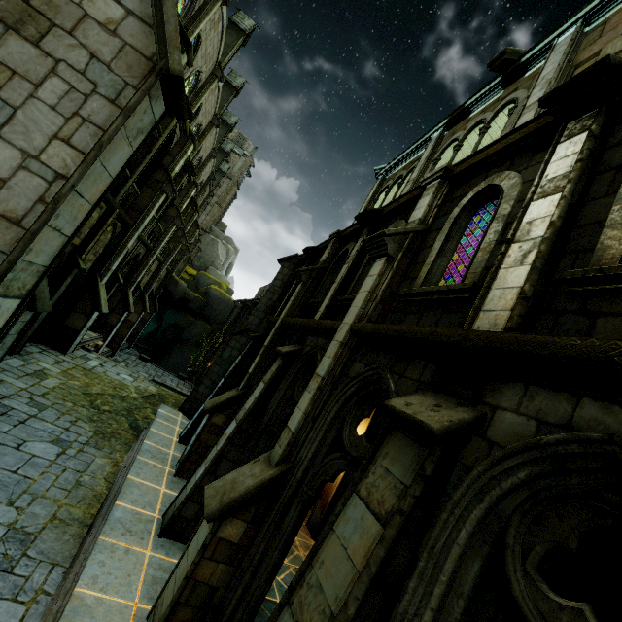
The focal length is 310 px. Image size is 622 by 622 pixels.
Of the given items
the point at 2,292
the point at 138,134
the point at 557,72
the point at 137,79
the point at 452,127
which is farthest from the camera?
the point at 452,127

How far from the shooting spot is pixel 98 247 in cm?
1371

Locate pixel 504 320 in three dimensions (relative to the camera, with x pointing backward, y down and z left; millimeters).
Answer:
(-3025, 90, -1886)

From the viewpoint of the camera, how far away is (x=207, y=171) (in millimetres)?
37250

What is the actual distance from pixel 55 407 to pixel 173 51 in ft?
33.7

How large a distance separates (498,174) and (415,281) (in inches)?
79.2

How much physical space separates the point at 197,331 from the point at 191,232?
37.9 feet

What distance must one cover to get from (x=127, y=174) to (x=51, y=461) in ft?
33.4

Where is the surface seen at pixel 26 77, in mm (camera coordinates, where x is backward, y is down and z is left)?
(-4102, -3083, 3749)

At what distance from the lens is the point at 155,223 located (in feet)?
61.5

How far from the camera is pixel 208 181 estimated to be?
128 feet

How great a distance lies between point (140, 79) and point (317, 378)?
5266mm

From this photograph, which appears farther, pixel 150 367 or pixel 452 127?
pixel 150 367

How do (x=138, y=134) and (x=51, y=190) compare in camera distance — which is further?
(x=138, y=134)

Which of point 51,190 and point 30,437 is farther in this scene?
point 30,437

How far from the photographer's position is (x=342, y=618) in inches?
88.1

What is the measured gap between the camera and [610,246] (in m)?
2.71

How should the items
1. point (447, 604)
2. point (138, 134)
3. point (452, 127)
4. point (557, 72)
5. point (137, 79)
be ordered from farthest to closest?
point (452, 127) → point (557, 72) → point (138, 134) → point (137, 79) → point (447, 604)

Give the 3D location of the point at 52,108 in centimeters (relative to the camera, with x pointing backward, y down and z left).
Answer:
(-419, -273, 347)

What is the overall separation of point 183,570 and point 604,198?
705cm

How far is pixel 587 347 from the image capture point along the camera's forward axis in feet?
6.75

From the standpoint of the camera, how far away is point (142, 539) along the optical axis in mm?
6152

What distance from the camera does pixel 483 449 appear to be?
2.48 metres
